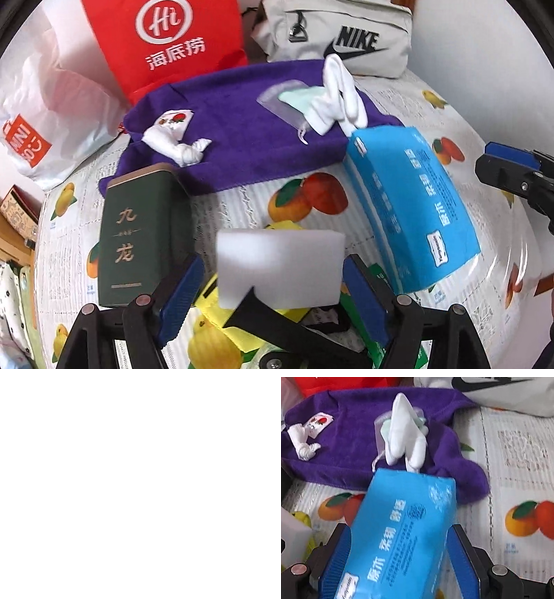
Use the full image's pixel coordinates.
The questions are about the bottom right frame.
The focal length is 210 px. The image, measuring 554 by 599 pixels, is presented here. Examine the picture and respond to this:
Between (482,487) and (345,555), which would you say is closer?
(345,555)

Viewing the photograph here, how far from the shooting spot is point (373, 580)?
160 millimetres

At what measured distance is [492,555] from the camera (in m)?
0.215

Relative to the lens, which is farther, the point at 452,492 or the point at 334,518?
the point at 334,518

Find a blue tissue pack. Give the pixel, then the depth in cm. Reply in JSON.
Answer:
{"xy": [398, 550], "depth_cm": 17.3}

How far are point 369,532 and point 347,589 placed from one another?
56 millimetres

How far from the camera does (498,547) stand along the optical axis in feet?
0.719

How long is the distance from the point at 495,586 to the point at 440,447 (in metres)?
0.217

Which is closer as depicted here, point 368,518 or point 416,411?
point 368,518

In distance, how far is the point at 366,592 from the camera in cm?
15.5

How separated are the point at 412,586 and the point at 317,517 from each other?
0.600 feet

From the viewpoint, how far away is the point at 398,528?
185mm

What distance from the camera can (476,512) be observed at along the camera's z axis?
24.8cm

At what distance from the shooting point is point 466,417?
0.349 metres

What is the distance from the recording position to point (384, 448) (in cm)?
31.7

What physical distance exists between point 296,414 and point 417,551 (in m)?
0.395

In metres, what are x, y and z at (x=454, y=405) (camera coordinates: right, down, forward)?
(0.060, -0.127, 0.313)

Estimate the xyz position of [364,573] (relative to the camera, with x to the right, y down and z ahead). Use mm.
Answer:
(-43, 72, 165)
